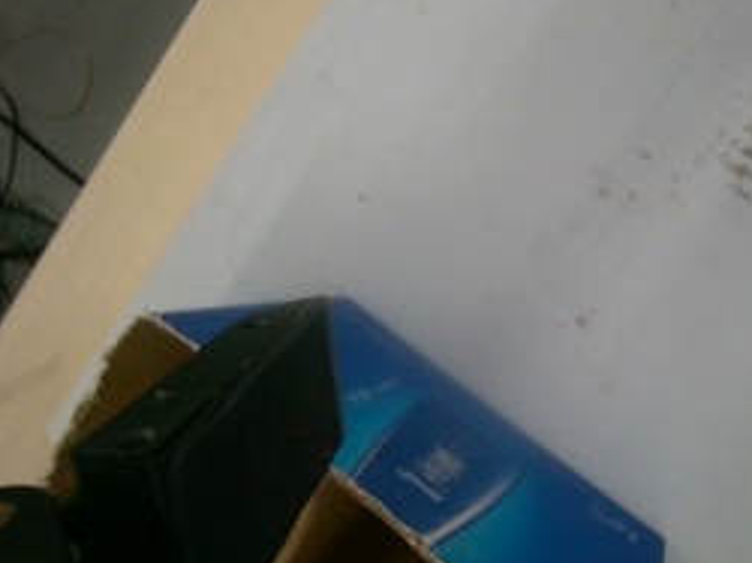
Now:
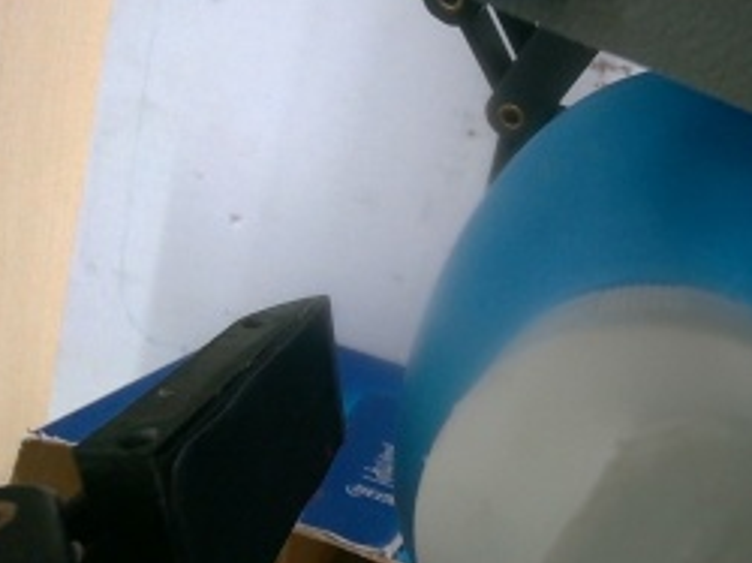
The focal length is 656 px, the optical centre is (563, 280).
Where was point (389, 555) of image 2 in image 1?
[426, 545]
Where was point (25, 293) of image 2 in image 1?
[147, 204]
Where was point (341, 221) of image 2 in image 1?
[456, 231]
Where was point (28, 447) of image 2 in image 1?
[142, 325]
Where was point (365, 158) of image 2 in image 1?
[499, 183]
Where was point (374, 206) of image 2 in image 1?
[491, 228]
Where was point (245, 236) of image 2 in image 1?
[364, 216]
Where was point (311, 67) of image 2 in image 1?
[482, 90]
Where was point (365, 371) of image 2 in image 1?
[428, 376]
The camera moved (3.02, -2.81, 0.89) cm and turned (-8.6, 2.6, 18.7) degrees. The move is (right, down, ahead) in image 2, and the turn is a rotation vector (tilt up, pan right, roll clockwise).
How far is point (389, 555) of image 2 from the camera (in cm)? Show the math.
Same point in image 1: (426, 545)
Lens distortion: small
Without the rotation = (426, 545) rotated by (8.6, -2.6, -18.7) degrees = (476, 472)
Disparity in x = 476 - 389 = 87 px
Pixels from centre = 476 - 563 = -87 px
Depth = (focal length * move right - pixels from centre * move ahead) / disparity = (656 * 3.02 - (-87) * 0.89) / 87 = (1981.12 - (-77.43)) / 87 = 2058.55 / 87 = 23.7 cm
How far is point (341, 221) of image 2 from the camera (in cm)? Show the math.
Same point in image 1: (456, 231)
Lens distortion: small
Without the rotation = (456, 231) rotated by (8.6, -2.6, -18.7) degrees = (397, 174)
Disparity in x = 397 - 341 = 56 px
Pixels from centre = 397 - 563 = -166 px
Depth = (focal length * move right - pixels from centre * move ahead) / disparity = (656 * 3.02 - (-166) * 0.89) / 56 = (1981.12 - (-147.74)) / 56 = 2128.86 / 56 = 38.0 cm
